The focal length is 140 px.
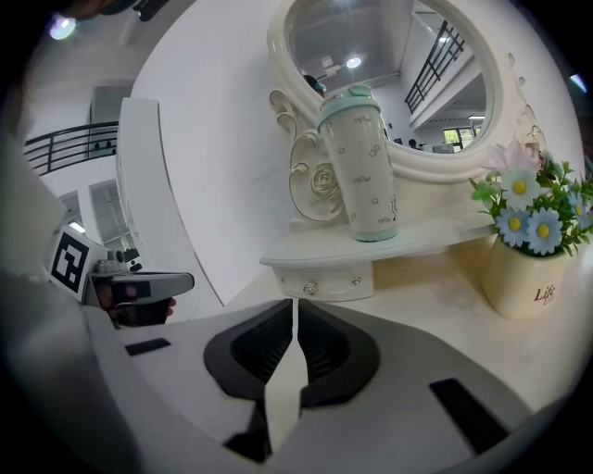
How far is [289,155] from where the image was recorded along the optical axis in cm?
27.3

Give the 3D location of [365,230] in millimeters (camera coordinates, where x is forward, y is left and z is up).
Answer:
(172, -89, 5)

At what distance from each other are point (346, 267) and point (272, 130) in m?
0.351

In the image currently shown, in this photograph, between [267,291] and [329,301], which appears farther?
[267,291]

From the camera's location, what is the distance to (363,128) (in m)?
0.123

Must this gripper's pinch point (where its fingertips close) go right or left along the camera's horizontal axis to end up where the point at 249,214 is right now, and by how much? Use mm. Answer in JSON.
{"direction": "left", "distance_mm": 139}

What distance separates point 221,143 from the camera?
37.2 cm

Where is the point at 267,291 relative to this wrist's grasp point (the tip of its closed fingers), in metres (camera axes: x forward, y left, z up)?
(0.193, 0.059, -0.076)

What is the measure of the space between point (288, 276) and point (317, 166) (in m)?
0.213

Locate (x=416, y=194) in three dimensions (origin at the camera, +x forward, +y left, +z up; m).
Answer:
(0.198, -0.211, 0.069)

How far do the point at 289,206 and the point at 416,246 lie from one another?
0.286 m

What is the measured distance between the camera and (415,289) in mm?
168

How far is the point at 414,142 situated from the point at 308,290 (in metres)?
0.321

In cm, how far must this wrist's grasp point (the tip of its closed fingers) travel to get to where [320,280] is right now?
10.6

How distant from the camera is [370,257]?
0.155m

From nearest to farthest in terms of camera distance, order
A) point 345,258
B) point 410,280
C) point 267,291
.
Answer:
point 345,258, point 410,280, point 267,291

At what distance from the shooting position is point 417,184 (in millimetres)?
192

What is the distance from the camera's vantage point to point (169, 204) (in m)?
0.608

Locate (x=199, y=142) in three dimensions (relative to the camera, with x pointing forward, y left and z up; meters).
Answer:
(0.411, 0.366, 0.347)

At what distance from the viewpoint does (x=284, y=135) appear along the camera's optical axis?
297 millimetres

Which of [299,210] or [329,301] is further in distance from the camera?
[299,210]

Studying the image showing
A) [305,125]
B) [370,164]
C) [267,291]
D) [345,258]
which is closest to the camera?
[370,164]

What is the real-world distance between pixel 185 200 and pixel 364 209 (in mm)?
771

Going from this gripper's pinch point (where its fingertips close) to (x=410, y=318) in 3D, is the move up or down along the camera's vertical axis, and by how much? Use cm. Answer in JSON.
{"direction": "down", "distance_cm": 5.5}

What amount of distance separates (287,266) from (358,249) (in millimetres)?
104

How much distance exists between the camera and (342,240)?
0.215 meters

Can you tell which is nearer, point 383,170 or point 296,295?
point 383,170
